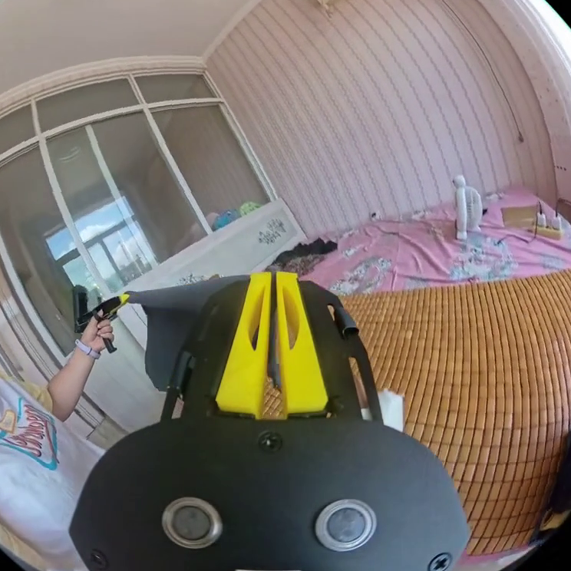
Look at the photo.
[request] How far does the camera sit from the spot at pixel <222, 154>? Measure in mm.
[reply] 2104
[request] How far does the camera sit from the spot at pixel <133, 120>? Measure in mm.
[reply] 1321
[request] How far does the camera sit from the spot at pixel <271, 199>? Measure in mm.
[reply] 2487
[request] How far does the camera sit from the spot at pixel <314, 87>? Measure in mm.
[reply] 1521
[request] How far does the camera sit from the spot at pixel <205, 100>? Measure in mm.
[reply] 1806
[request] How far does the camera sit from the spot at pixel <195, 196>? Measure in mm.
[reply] 1903
